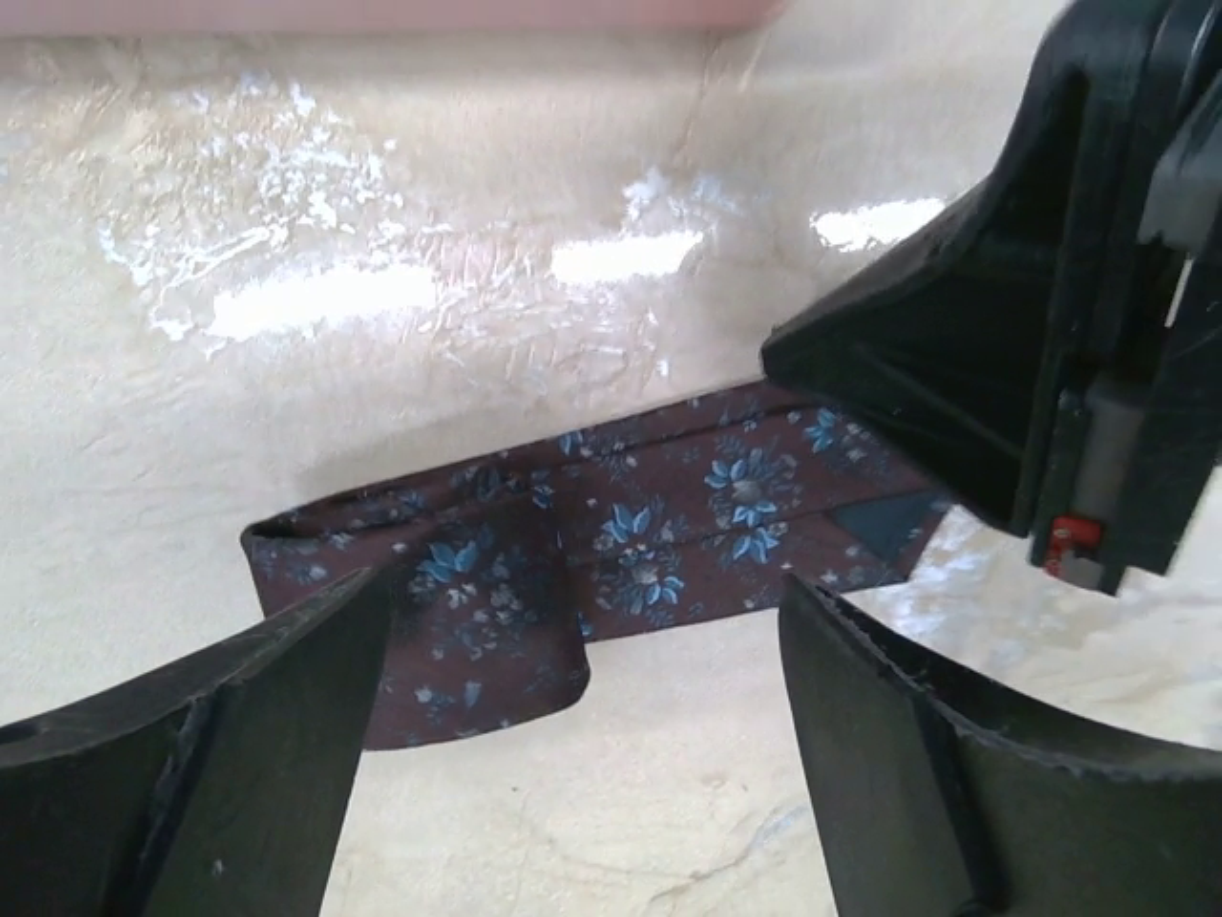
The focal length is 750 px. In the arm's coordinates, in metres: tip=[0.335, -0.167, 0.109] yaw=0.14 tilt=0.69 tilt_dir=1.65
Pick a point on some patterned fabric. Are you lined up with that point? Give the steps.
Patterned fabric: at (669, 516)
Where the gripper would land, going straight down: (580, 498)
Offset right in the image ~ 0.028 m
Offset up in the image ~ -0.006 m
Image right, in the arm's axes = (cos(yaw), sin(yaw)) = (cos(0.14), sin(0.14)) = (0.990, 0.140)
Image up, in the arm's axes = (-sin(yaw), cos(yaw)) = (-0.140, 0.990)
Move = offset right * image right + offset up * image up = 0.028 * (0.990, 0.140) + (-0.006) * (-0.140, 0.990) = (0.029, -0.002) m
Target = tip + move = (0.335, -0.167) + (0.029, -0.002) = (0.364, -0.169) m
Distance to move = sqrt(0.029**2 + (-0.002)**2) = 0.029 m
Lined up (within 0.02 m)? 0.029 >= 0.02, so no
